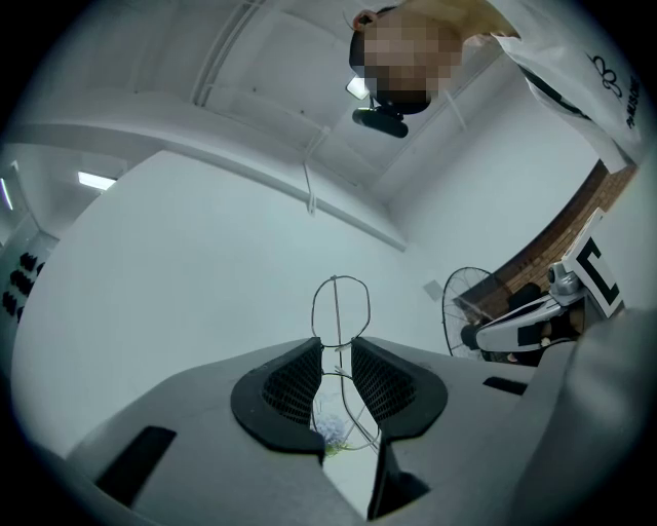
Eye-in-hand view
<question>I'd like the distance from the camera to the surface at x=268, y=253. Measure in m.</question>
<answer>0.604 meters.</answer>
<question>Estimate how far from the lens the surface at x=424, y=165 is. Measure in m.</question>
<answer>1.960 meters.</answer>
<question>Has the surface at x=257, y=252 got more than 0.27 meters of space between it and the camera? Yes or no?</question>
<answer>Yes.</answer>
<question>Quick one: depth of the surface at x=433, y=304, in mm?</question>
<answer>1420 millimeters.</answer>
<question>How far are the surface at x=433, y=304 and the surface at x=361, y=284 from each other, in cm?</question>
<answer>109.6 centimeters.</answer>
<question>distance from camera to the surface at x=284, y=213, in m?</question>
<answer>0.839 meters.</answer>
